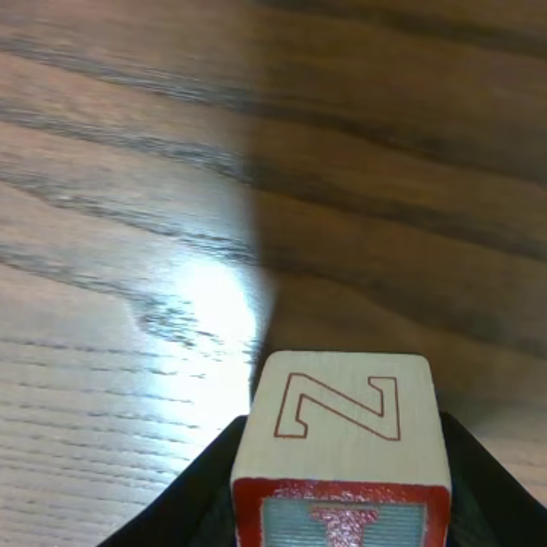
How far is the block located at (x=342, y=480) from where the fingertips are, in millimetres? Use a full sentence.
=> The gap between the jaw tips and the block located at (x=342, y=480) is about 29 mm.
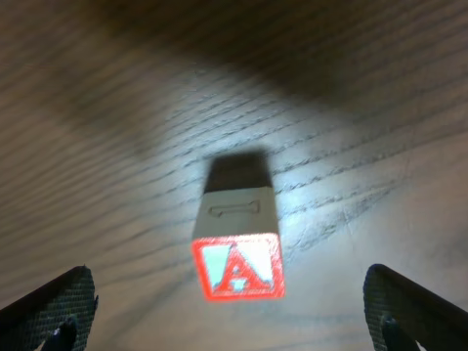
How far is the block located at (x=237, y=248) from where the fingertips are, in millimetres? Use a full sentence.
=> The gap between the jaw tips and the block located at (x=237, y=248) is about 16 mm.
